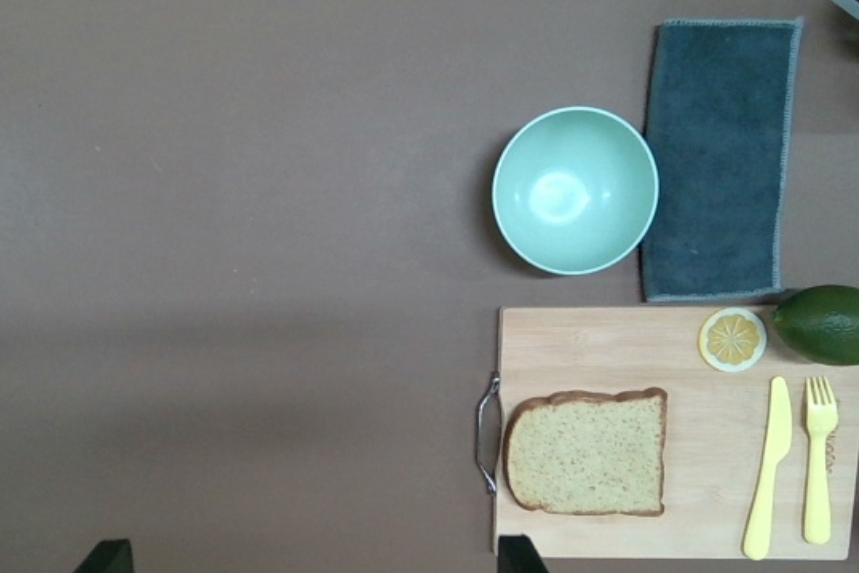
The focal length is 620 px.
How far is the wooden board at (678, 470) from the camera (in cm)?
58.5
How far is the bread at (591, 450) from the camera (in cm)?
56.1
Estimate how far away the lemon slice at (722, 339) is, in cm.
54.6
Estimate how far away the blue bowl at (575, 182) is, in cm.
50.0
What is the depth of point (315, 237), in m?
0.558
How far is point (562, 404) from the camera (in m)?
0.556
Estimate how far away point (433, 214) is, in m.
0.552
